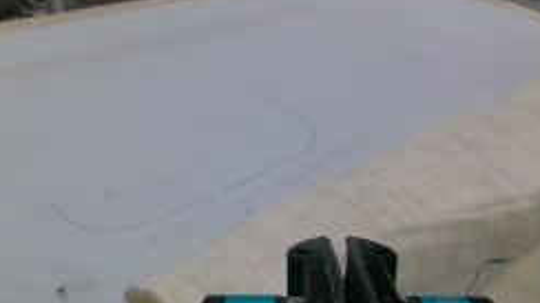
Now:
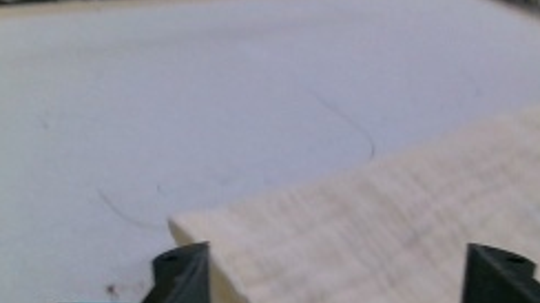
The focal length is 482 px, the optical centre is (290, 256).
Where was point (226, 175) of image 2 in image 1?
[171, 176]
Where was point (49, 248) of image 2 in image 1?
[3, 258]
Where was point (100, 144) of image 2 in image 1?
[50, 157]
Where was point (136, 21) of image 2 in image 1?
[83, 33]
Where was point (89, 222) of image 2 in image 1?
[40, 231]
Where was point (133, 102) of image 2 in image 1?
[81, 114]
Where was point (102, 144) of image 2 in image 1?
[52, 157]
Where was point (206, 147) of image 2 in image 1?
[152, 150]
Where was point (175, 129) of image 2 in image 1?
[122, 136]
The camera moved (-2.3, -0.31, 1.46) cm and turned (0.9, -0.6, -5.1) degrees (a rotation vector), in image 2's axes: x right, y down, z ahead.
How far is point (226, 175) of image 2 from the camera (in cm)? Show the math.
Match in image 1: (171, 176)
Lens distortion: small
Corrected for the turn = (171, 176) rotated by (-0.9, 0.6, 5.1) degrees = (184, 174)
Parallax in x = 184 - 226 = -42 px
Pixels from centre = 184 - 290 = -106 px
Depth = (focal length * move right - pixels from centre * move ahead) / parallax = (482 * (-2.3) - (-106) * 1.46) / (-42) = (-1108.6 - (-154.76)) / (-42) = -953.84 / (-42) = 22.7 cm
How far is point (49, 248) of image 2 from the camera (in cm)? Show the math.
Match in image 1: (3, 258)
Lens distortion: small
Corrected for the turn = (3, 258) rotated by (-0.9, 0.6, 5.1) degrees = (10, 240)
Parallax in x = 10 - 49 = -39 px
Pixels from centre = 10 - 290 = -280 px
Depth = (focal length * move right - pixels from centre * move ahead) / parallax = (482 * (-2.3) - (-280) * 1.46) / (-39) = (-1108.6 - (-408.8)) / (-39) = -699.8 / (-39) = 17.9 cm
